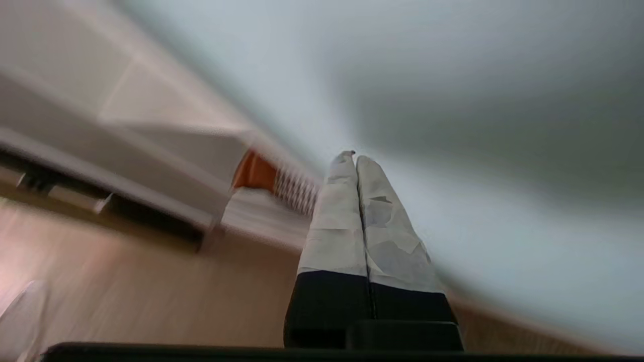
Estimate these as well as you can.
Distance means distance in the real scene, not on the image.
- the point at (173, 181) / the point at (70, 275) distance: 104 centimeters
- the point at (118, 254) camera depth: 138 centimeters
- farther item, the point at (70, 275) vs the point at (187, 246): The point at (70, 275)
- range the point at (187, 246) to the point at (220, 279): 17 centimeters
